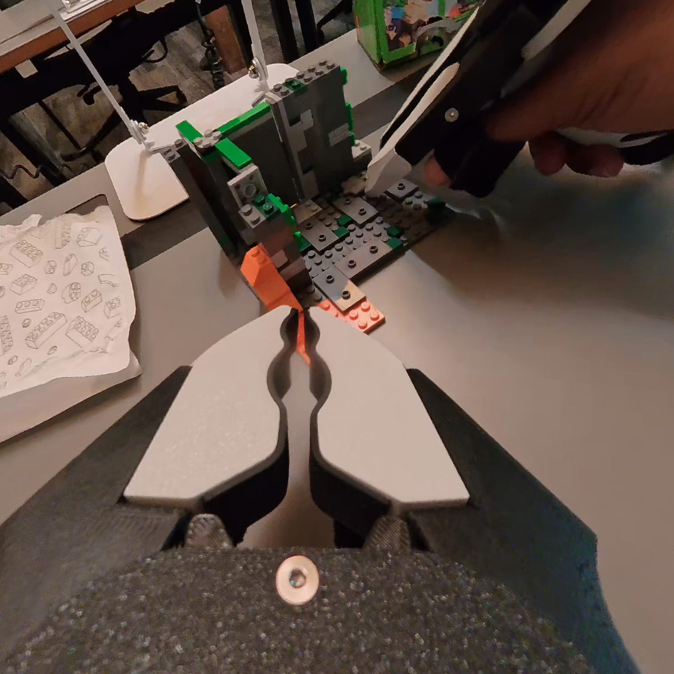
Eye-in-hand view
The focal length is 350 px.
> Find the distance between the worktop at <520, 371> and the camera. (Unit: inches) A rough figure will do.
7 inches
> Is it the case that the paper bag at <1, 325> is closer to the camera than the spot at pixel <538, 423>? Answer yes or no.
No
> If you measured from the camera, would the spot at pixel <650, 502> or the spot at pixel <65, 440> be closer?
The spot at pixel <650, 502>
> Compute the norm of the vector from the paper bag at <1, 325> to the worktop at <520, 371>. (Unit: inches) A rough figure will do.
13 inches
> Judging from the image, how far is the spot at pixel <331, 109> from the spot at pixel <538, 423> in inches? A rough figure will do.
8 inches
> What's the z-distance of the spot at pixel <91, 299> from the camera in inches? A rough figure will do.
9 inches
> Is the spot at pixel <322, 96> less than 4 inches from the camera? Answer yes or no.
No
